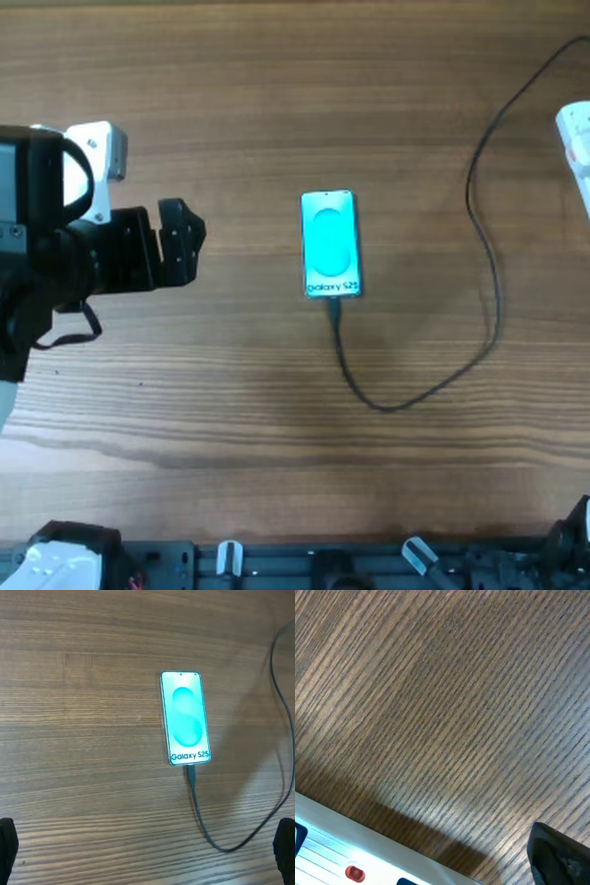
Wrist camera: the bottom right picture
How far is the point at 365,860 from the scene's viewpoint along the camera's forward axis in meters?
0.096

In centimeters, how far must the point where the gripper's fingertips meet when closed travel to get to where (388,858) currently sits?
1.3

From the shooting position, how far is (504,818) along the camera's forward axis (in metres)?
0.115

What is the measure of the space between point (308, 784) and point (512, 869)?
0.096 metres

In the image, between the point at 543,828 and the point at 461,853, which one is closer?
the point at 543,828

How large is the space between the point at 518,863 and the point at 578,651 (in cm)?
8.8

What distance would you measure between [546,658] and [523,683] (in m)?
0.013

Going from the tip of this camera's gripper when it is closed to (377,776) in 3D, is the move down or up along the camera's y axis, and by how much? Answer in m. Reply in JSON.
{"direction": "up", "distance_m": 0.018}

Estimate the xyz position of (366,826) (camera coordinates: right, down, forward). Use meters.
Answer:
(-0.035, 0.040, 0.116)

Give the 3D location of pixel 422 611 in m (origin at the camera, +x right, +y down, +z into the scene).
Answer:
(-0.008, -0.051, 0.106)

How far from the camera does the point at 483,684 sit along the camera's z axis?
109 millimetres

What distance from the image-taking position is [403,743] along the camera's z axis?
0.366 feet

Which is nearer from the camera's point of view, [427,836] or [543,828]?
[543,828]

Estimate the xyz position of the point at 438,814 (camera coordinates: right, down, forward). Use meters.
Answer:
(-0.002, 0.033, 0.115)

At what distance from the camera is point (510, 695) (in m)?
0.110

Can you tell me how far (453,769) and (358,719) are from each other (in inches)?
1.79

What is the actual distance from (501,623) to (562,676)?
0.031 meters

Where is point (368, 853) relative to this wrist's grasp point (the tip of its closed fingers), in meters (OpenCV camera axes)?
(-0.013, 0.009, 0.004)

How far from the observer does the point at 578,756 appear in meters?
0.112

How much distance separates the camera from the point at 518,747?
0.112 m

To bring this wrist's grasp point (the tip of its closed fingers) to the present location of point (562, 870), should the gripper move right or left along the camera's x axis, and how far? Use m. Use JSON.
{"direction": "right", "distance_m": 0.049}

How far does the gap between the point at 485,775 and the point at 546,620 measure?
64 millimetres

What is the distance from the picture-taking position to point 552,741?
111 mm

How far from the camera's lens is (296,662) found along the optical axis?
0.108m
